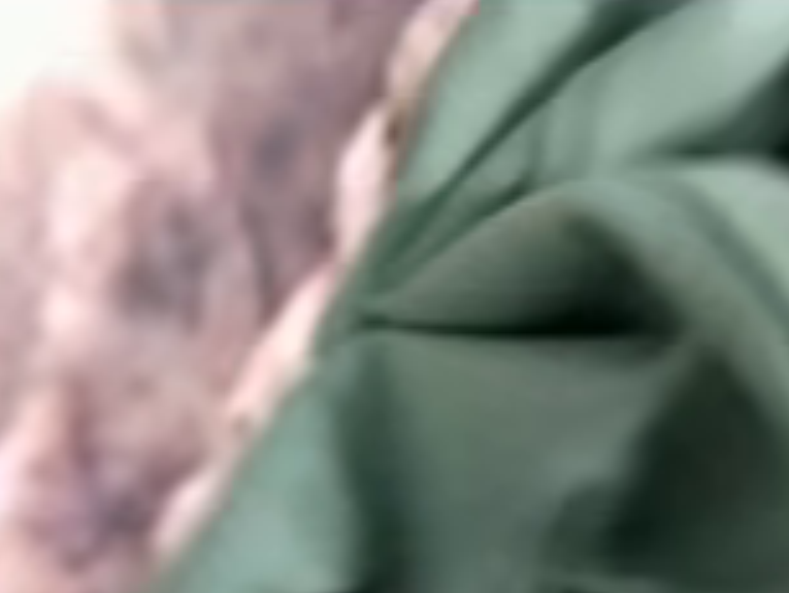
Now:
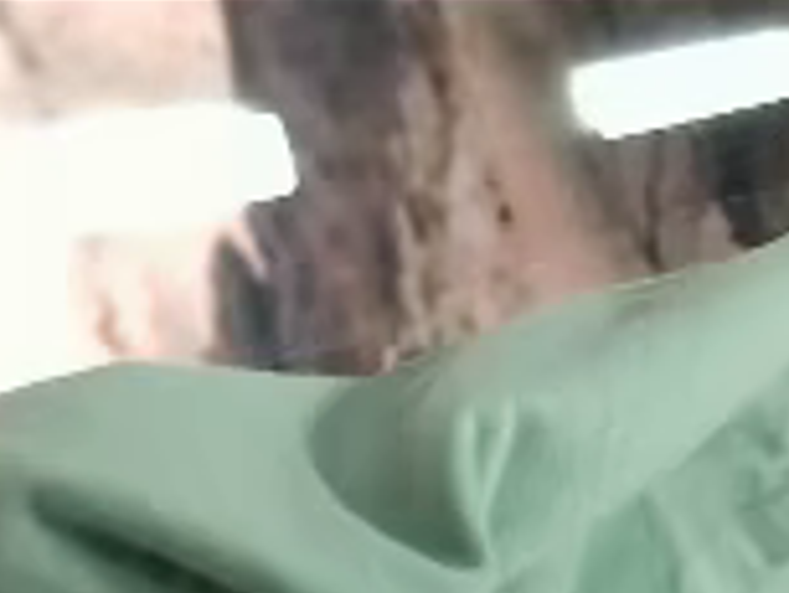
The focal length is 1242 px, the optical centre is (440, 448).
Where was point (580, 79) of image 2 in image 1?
out of view
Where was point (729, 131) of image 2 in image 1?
out of view
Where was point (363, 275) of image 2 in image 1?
out of view
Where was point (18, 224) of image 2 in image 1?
out of view
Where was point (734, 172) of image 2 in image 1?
out of view
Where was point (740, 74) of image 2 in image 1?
out of view
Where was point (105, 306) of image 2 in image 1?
out of view
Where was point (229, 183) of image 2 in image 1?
out of view
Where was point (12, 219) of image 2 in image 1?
out of view
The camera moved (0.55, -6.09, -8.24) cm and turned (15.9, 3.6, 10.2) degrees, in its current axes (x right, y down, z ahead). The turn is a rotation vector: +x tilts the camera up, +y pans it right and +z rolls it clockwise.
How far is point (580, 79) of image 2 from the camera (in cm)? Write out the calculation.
Match in image 1: out of view, so can't triangulate
Estimated depth ≈ 34.1 cm
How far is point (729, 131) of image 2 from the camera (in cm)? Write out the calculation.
Match in image 1: out of view, so can't triangulate
Estimated depth ≈ 38.0 cm
